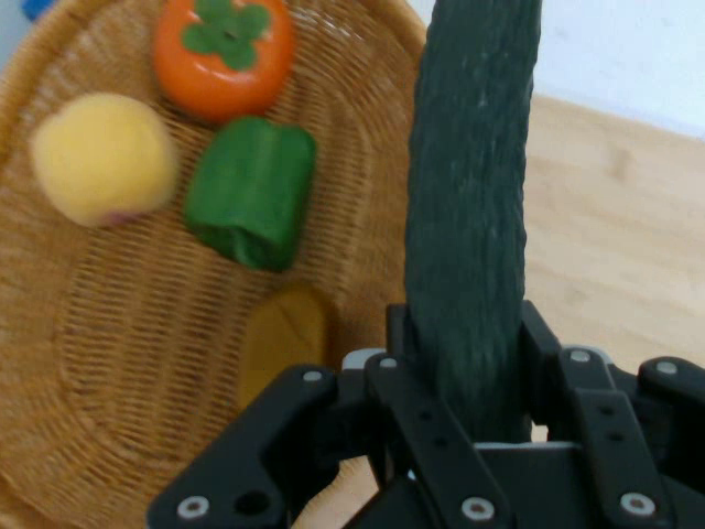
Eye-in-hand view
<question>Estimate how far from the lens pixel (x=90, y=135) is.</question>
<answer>36.7cm.</answer>
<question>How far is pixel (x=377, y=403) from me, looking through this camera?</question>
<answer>13.5cm.</answer>
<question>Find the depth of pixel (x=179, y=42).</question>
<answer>39.0cm.</answer>
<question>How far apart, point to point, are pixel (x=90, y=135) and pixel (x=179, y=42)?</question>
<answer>7.6cm.</answer>
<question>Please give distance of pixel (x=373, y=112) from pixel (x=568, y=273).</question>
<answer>16.3cm.</answer>
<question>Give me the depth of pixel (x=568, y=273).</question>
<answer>41.8cm.</answer>
